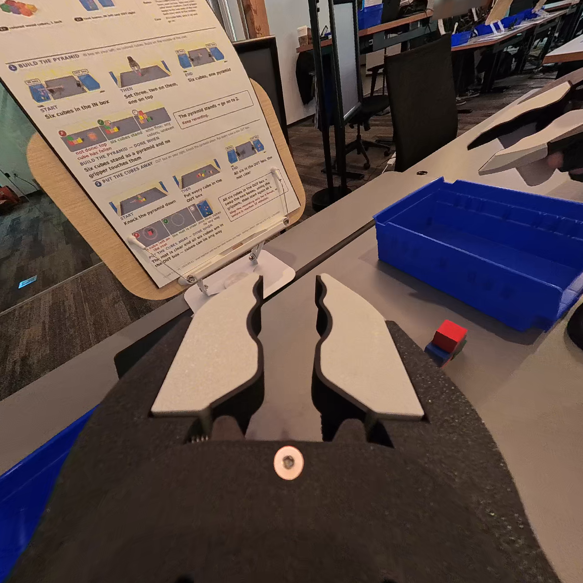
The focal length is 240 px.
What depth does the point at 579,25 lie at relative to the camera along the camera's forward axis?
389.5cm

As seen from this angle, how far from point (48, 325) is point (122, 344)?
196.5 cm

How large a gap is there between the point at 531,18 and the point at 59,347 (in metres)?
6.831

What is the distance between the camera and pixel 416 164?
0.921 m

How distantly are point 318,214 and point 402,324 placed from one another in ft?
1.423

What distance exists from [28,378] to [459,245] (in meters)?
2.228

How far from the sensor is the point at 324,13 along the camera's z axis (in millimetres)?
4197

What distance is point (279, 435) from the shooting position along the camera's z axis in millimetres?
320

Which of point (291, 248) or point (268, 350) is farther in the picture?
point (291, 248)

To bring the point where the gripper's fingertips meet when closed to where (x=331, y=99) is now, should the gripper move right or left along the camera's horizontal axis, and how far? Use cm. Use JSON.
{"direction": "right", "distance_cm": 39.4}

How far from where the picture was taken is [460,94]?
399.0 cm

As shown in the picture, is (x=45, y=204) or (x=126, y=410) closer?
(x=126, y=410)

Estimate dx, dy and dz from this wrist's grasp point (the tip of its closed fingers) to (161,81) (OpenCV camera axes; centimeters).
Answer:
(-17.2, -27.1, 18.1)

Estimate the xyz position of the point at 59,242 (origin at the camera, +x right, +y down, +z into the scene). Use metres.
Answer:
(-2.824, -0.600, 2.976)

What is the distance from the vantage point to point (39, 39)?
0.893 ft

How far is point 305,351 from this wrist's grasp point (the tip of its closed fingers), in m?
0.280

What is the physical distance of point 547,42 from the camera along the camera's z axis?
406.2cm

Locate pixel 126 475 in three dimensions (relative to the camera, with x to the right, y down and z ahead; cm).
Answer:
(-3.4, 3.8, 5.0)

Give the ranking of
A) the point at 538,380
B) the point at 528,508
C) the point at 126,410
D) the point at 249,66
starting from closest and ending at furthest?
the point at 126,410 < the point at 528,508 < the point at 538,380 < the point at 249,66

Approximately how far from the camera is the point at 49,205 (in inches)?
170.25

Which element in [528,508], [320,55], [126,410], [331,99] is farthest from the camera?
[331,99]

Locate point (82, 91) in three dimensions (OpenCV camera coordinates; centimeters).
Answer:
(-24.6, -23.5, 28.8)

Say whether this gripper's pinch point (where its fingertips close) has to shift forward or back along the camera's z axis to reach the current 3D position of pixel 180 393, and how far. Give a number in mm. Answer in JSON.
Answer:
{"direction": "back", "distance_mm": 78}

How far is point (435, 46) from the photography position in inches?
41.55

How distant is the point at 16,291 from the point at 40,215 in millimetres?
2638

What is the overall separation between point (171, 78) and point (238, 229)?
0.700ft

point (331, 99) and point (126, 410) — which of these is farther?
point (331, 99)
